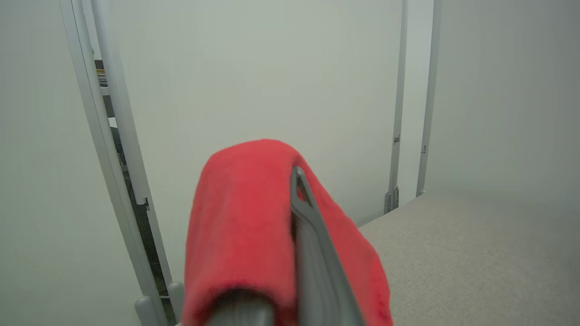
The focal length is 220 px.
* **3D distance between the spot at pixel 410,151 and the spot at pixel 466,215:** 50.5cm.
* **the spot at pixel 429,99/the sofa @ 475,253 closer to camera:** The sofa @ 475,253.
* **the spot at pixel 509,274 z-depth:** 40.2cm.
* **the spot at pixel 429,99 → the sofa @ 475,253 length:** 68.3cm.
